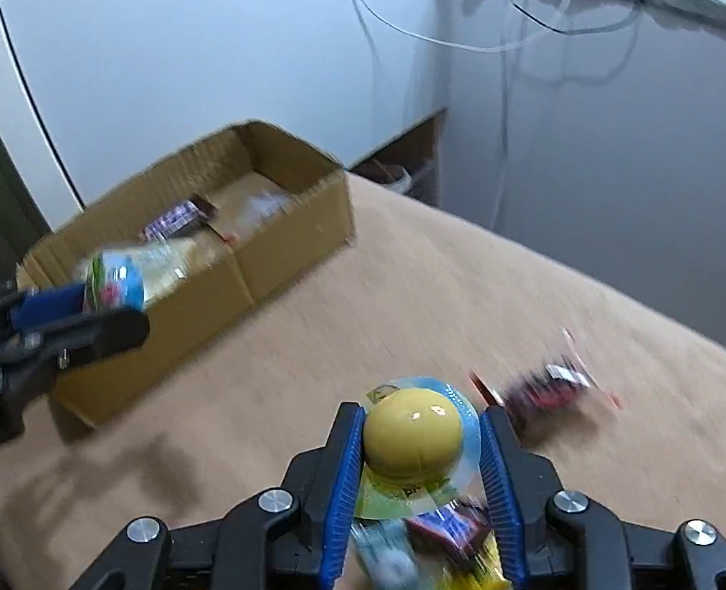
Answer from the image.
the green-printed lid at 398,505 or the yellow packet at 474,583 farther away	The yellow packet.
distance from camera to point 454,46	672 millimeters.
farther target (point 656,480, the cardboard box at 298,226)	The cardboard box at 298,226.
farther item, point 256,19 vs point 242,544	Point 256,19.
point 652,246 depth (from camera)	625 millimeters.
